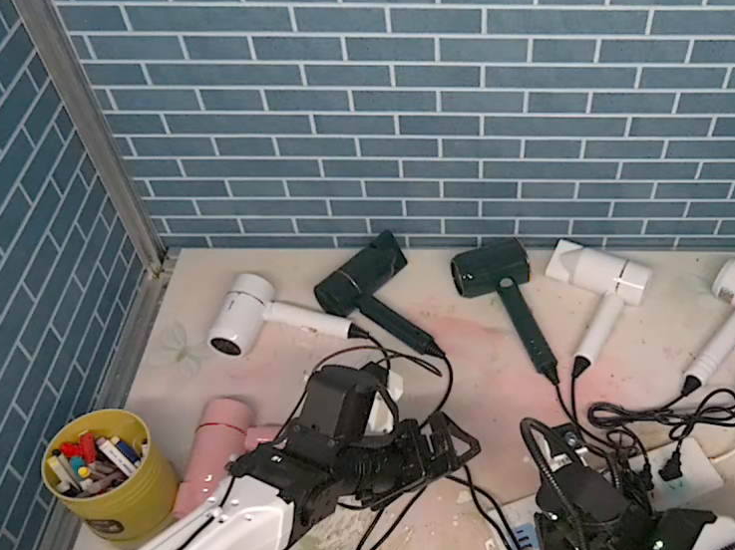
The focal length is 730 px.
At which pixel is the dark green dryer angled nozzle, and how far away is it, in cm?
(352, 288), 111.4 cm
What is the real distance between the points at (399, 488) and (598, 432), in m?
0.35
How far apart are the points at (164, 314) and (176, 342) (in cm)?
7.3
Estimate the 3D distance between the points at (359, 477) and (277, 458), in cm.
10.4
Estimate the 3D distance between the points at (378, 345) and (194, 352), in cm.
27.4
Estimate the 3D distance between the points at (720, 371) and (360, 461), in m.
0.59
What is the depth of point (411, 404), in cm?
102.9
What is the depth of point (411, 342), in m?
1.09
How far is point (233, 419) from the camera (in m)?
0.97
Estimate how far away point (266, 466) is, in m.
0.63
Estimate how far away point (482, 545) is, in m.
0.90
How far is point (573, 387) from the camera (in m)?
1.06
